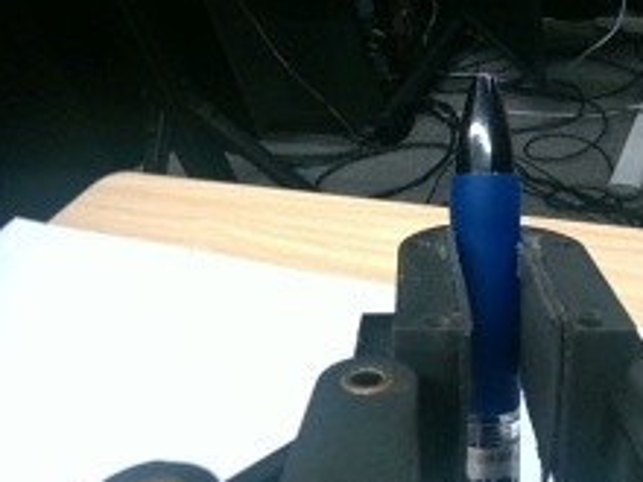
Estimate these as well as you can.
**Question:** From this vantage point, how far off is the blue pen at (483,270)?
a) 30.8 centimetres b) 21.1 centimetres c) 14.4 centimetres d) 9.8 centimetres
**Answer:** d)

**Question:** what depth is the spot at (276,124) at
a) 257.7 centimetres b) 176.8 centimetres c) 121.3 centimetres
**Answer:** b)

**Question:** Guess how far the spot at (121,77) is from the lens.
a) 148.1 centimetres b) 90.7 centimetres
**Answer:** a)

